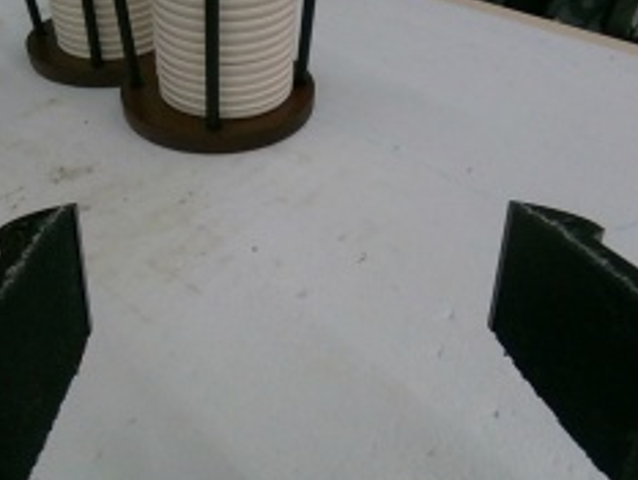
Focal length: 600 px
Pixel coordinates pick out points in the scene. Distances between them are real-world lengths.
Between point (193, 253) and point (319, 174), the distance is 7.9 cm.
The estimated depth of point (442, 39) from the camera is 41.5 cm.
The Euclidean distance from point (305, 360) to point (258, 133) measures 13.5 cm.
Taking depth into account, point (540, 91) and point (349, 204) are 16.1 cm apart.
